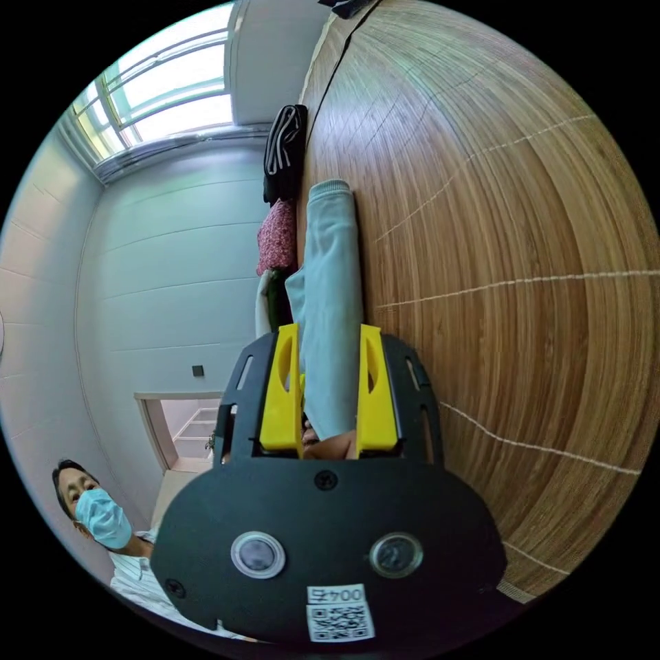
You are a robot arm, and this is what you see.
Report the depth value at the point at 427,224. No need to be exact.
0.10 metres
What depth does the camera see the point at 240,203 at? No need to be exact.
1.43 metres
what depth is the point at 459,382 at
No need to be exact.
0.09 metres
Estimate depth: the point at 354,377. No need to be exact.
0.19 metres
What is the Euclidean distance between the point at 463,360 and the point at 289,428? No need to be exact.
0.10 metres
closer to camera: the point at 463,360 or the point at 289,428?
the point at 289,428
